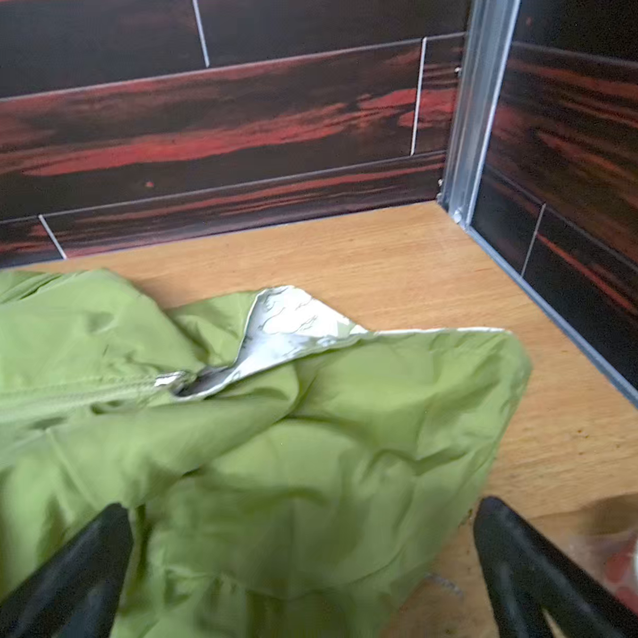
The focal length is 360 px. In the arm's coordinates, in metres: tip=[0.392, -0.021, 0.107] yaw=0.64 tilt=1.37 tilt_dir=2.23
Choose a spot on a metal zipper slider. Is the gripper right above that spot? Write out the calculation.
Metal zipper slider: at (171, 380)
Spot straight below the gripper: (311, 608)
Offset right in the image ~ -0.074 m
Offset up in the image ~ 0.098 m
Image right, in the arm's axes = (cos(yaw), sin(yaw)) = (cos(0.64), sin(0.64)) = (0.802, 0.597)
Image up, in the arm's axes = (-sin(yaw), cos(yaw)) = (-0.597, 0.802)
Move = offset right * image right + offset up * image up = -0.074 * (0.802, 0.597) + 0.098 * (-0.597, 0.802) = (-0.118, 0.034) m
Goal = tip + move = (0.392, -0.021) + (-0.118, 0.034) = (0.274, 0.013) m
Distance to move = sqrt((-0.118)**2 + 0.034**2) = 0.123 m
Lined up (within 0.02 m)? 0.123 >= 0.02, so no
